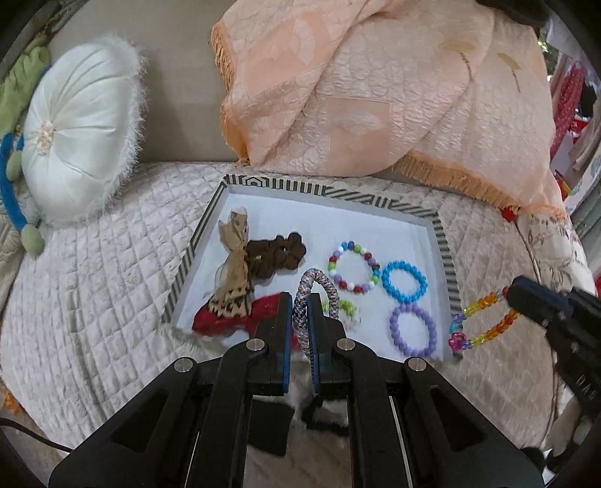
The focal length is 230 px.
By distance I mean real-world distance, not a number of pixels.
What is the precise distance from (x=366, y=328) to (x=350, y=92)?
0.328m

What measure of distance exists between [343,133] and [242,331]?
316mm

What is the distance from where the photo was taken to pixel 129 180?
0.368m

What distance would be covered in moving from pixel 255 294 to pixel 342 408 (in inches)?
6.24

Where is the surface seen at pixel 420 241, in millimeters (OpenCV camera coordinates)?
(187, -6, 316)

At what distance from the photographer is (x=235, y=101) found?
0.908 ft

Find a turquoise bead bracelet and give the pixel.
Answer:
[405,282]

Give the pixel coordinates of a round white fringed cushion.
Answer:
(75, 131)

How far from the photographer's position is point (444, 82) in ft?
0.774

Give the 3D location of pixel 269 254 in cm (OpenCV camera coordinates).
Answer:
(-3.1, 1.0, 26.2)

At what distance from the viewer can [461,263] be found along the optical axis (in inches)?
11.86

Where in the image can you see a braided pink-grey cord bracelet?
[308,283]

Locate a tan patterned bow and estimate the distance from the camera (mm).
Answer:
(233, 263), 230 mm

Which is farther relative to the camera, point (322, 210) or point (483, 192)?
point (483, 192)

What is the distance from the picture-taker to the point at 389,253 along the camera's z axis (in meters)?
0.299

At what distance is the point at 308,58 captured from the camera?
0.813 ft

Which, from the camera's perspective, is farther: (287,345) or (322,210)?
(322,210)

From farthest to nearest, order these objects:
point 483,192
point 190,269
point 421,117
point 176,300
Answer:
point 483,192, point 421,117, point 190,269, point 176,300

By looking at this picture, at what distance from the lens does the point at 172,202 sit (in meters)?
0.338

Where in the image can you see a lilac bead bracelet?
[413, 330]

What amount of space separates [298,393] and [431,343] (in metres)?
0.164

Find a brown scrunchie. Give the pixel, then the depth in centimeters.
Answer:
(280, 255), 26.1 centimeters

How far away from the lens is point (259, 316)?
0.719 feet
